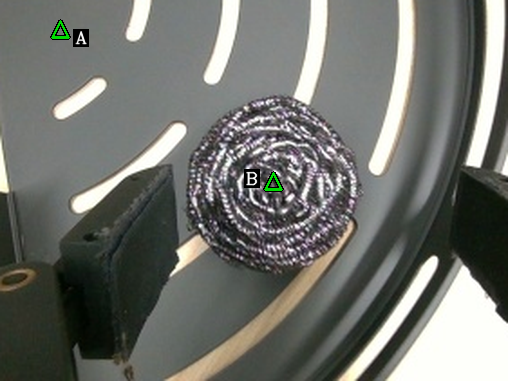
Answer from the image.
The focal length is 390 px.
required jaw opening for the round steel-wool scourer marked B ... 57 mm
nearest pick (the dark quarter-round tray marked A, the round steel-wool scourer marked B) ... The round steel-wool scourer
